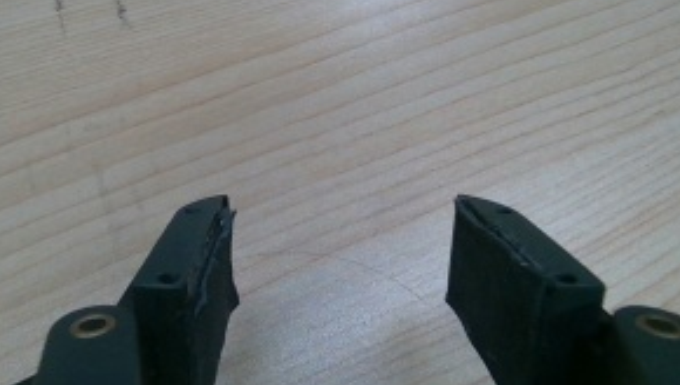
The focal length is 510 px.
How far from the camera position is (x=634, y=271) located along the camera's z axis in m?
0.141

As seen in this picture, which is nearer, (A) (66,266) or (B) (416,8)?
(A) (66,266)

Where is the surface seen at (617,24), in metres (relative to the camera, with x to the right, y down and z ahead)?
(0.096, -0.059, 0.189)

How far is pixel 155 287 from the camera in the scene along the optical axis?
68 millimetres

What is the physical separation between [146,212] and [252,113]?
4.5 cm

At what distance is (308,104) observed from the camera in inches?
6.37

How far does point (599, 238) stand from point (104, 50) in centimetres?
16.4

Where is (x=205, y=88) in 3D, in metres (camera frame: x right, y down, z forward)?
(-0.044, -0.034, 0.162)

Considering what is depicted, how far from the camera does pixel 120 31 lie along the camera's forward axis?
172mm

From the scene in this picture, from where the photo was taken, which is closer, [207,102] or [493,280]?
[493,280]

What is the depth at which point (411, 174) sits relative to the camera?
0.496ft

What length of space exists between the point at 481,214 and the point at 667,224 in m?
0.088

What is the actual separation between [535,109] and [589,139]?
0.018 m

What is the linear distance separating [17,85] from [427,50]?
0.137 metres

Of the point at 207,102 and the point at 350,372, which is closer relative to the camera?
the point at 350,372

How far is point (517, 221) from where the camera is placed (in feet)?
0.290

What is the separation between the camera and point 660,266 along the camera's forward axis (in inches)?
5.61

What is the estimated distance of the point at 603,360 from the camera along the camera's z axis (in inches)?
2.80

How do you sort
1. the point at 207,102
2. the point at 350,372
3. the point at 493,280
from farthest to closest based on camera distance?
the point at 207,102 → the point at 350,372 → the point at 493,280

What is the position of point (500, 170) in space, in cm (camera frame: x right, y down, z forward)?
(4.6, -0.6, 15.5)

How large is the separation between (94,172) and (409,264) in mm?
94

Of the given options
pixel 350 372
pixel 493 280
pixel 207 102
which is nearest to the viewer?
pixel 493 280

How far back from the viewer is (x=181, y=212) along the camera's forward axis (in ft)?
0.299
